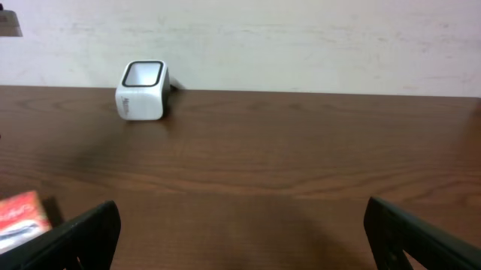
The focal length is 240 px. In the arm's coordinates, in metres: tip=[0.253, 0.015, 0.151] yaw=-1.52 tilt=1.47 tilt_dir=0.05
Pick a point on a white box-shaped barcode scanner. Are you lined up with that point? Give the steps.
White box-shaped barcode scanner: at (143, 91)
Where the gripper would land if it went straight down: below the picture
Gap right in the picture ≈ -0.178 m
Gap up in the picture ≈ 0.362 m
Picture right, in the arm's axes = (cos(yaw), sin(yaw)) = (cos(-1.52), sin(-1.52)) = (0.051, -0.999)
Picture up, in the arm's axes = (-sin(yaw), cos(yaw)) = (0.999, 0.051)
Move = gap right × picture right + gap up × picture up = -0.178 × (0.051, -0.999) + 0.362 × (0.999, 0.051) = (0.353, 0.196) m
New position = tip + move = (0.253, 0.015) + (0.353, 0.196) = (0.606, 0.211) m
Length of the move = √(0.353² + 0.196²) = 0.404 m
Lined up (within 0.02 m)? 0.404 ≥ 0.02, so no
